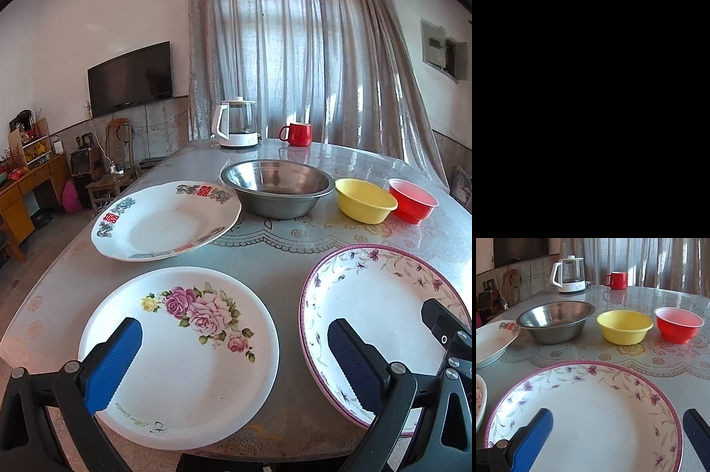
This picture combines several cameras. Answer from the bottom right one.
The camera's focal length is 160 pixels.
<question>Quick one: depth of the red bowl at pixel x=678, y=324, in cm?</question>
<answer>Measured from the camera, the red bowl at pixel x=678, y=324 is 27.4 centimetres away.</answer>
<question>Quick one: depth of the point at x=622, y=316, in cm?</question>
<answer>Measured from the camera, the point at x=622, y=316 is 36.2 centimetres away.</answer>
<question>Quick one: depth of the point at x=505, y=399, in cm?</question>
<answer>Measured from the camera, the point at x=505, y=399 is 17.2 centimetres away.</answer>
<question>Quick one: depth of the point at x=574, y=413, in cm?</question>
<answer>Measured from the camera, the point at x=574, y=413 is 18.4 centimetres away.</answer>
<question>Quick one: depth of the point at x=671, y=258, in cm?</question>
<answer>Measured from the camera, the point at x=671, y=258 is 145.4 centimetres away.</answer>
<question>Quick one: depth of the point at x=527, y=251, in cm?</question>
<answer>Measured from the camera, the point at x=527, y=251 is 175.4 centimetres away.</answer>
